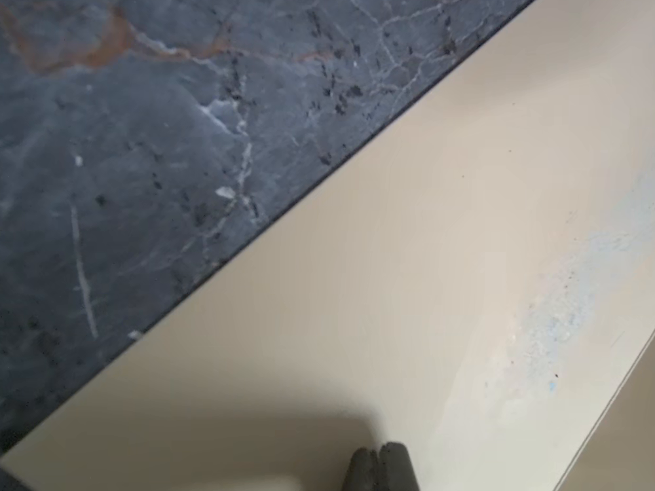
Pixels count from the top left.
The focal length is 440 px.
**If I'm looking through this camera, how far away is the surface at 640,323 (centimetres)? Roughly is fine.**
It's 13 centimetres away.

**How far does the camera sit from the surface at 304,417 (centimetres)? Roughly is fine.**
Its depth is about 9 centimetres.

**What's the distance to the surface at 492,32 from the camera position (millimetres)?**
The depth is 104 millimetres.

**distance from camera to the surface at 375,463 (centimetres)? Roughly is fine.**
The camera is 9 centimetres from the surface at 375,463.

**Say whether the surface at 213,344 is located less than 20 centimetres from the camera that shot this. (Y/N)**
Y.

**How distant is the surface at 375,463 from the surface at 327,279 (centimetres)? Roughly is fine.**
It's about 4 centimetres.

